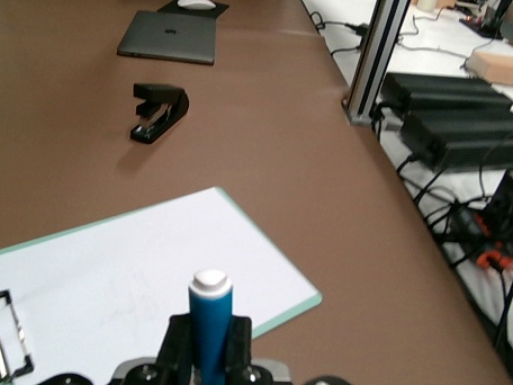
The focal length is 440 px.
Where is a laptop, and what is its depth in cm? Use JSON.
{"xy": [156, 35], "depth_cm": 102.1}
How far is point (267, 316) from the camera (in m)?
0.444
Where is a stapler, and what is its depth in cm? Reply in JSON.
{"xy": [164, 106], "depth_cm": 70.7}
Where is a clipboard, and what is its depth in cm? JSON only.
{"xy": [79, 300], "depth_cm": 42.6}
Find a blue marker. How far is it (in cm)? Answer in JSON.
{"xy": [209, 288], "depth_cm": 14.3}
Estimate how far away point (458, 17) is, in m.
1.704
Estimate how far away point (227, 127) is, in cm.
74.3
